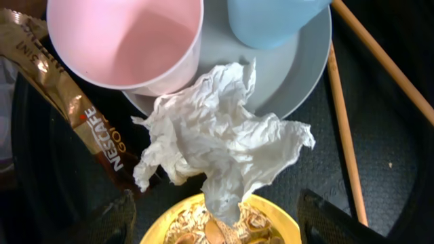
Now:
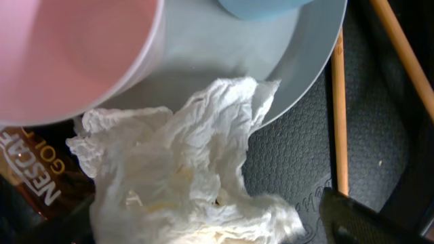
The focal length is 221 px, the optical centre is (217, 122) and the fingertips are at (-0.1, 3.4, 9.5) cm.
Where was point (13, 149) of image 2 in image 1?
[97, 128]
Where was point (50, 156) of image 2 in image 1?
[117, 139]
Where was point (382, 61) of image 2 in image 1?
[376, 77]
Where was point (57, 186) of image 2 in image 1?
[121, 160]
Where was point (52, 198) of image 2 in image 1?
[118, 167]
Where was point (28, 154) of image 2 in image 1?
[105, 132]
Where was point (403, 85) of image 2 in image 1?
[394, 92]
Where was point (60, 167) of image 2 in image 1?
[123, 148]
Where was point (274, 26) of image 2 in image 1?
[279, 54]
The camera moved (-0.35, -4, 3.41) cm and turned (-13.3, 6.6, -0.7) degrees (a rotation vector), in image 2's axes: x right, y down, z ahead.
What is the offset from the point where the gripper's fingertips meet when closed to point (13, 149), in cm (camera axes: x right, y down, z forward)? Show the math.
In image 1: (97, 128)
Lens distortion: small
Corrected for the turn = (97, 128) rotated by (13.3, -6.6, 0.7) degrees = (59, 73)
Parallax in y = 73 - 149 = -76 px
Pixels from centre = 73 - 122 = -49 px
Depth = (focal length * move down - pixels from centre * move ahead) / parallax = (221 * (-4) - (-49) * 3.41) / (-76) = (-884 - (-167.09)) / (-76) = -716.91 / (-76) = 9.4 cm
Right of the camera = (x - centre x) * depth / focal length = (13 - 217) * 9.4 / 221 = -8.7 cm
Down from the camera = (y - centre y) * depth / focal length = (149 - 122) * 9.4 / 221 = 1.1 cm
Offset = (right, down, depth) - fingertips = (-8.7, 1.1, 9.4) - (-0.1, 3.4, 9.5) = (-8.6, -2.3, -0.1) cm
Would closing now pinch that exact spot? no
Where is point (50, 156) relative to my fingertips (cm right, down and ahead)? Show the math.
In image 1: (117, 139)
Lens distortion: small
Corrected for the turn = (117, 139) rotated by (13.3, -6.6, 0.7) degrees = (83, 85)
Parallax in y = 85 - 156 = -71 px
Pixels from centre = 85 - 122 = -37 px
Depth = (focal length * move down - pixels from centre * move ahead) / parallax = (221 * (-4) - (-37) * 3.41) / (-71) = (-884 - (-126.17)) / (-71) = -757.83 / (-71) = 10.7 cm
Right of the camera = (x - centre x) * depth / focal length = (50 - 217) * 10.7 / 221 = -8.1 cm
Down from the camera = (y - centre y) * depth / focal length = (156 - 122) * 10.7 / 221 = 1.6 cm
Offset = (right, down, depth) - fingertips = (-8.1, 1.6, 10.7) - (-0.1, 3.4, 9.5) = (-8.0, -1.8, 1.2) cm
Would closing now pinch that exact spot? no
